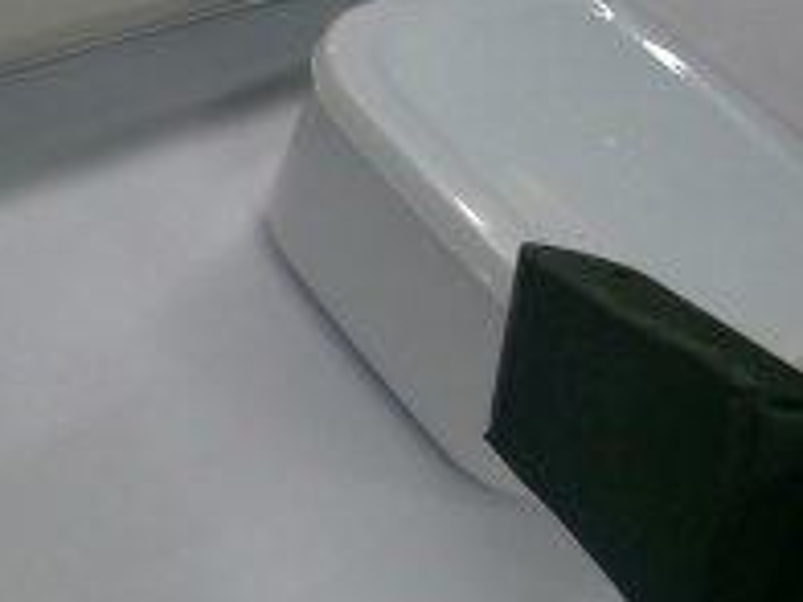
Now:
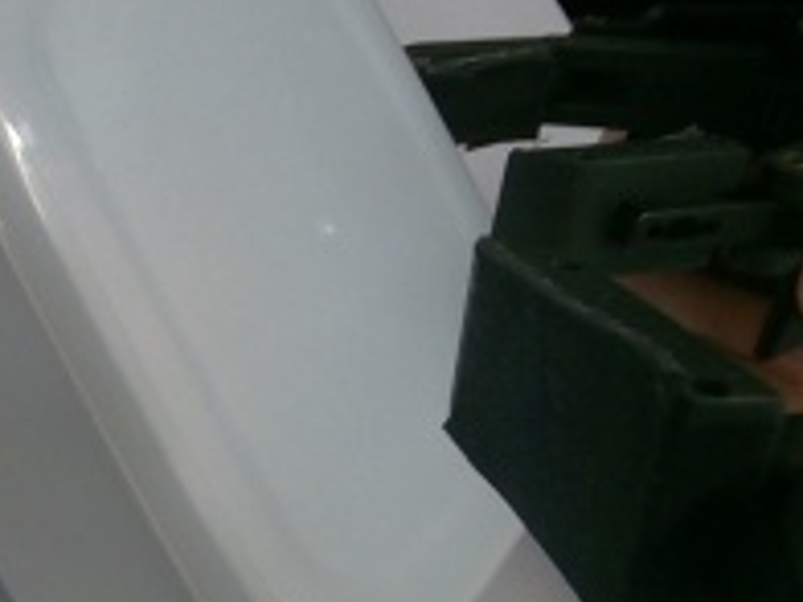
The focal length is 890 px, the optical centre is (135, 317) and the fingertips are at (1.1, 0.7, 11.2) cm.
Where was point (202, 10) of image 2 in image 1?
[493, 30]
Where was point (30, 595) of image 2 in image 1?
[455, 435]
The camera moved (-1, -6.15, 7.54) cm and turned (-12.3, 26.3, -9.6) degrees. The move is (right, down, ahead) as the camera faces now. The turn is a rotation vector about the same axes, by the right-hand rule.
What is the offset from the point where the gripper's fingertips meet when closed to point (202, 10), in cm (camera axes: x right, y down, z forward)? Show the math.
Match in image 1: (493, 30)
Lens distortion: small
Corrected for the turn = (493, 30) rotated by (12.3, -26.3, 9.6) degrees = (137, -133)
Disparity in y = -133 - 10 = -143 px
Pixels from centre = -133 - 317 = -450 px
Depth = (focal length * move down - pixels from centre * move ahead) / disparity = (890 * (-6.15) - (-450) * 7.54) / (-143) = (-5473.5 - (-3393)) / (-143) = -2080.5 / (-143) = 14.5 cm
Right of the camera = (x - centre x) * depth / focal length = (202 - 135) * 14.5 / 890 = 1.1 cm
Down from the camera = (y - centre y) * depth / focal length = (10 - 317) * 14.5 / 890 = -5.0 cm
From the fingertips = (right, down, depth) - fingertips = (1.1, -5.0, 14.5) - (1.1, 0.7, 11.2) = (0.0, -5.7, 3.3) cm
Between the fingers? no
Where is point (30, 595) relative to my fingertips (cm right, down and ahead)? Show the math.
Match in image 1: (455, 435)
Lens distortion: small
Corrected for the turn = (455, 435) rotated by (12.3, -26.3, 9.6) degrees = (26, 255)
Disparity in y = 255 - 595 = -340 px
Pixels from centre = 255 - 317 = -62 px
Depth = (focal length * move down - pixels from centre * move ahead) / disparity = (890 * (-6.15) - (-62) * 7.54) / (-340) = (-5473.5 - (-467.48)) / (-340) = -5006.02 / (-340) = 14.7 cm
Right of the camera = (x - centre x) * depth / focal length = (30 - 135) * 14.7 / 890 = -1.7 cm
Down from the camera = (y - centre y) * depth / focal length = (595 - 317) * 14.7 / 890 = 4.6 cm
From the fingertips = (right, down, depth) - fingertips = (-1.7, 4.6, 14.7) - (1.1, 0.7, 11.2) = (-2.8, 3.9, 3.5) cm
Between the fingers? no
